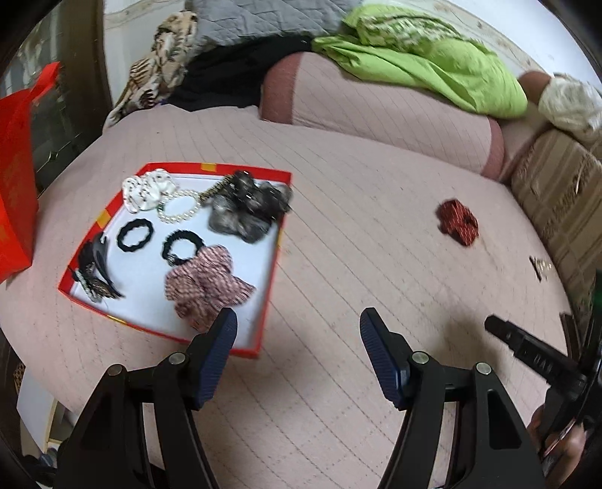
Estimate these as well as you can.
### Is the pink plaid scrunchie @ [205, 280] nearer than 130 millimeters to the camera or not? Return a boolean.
False

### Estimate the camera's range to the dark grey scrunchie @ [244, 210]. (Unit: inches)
Approximately 9.7 inches.

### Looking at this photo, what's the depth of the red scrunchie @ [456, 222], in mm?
Approximately 317 millimeters.

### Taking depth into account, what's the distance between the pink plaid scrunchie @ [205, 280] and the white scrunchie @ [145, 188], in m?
Approximately 0.187 meters.

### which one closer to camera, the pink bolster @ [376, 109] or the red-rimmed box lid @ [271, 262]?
The red-rimmed box lid.

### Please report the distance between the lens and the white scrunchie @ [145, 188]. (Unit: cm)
Approximately 26.3 centimeters.

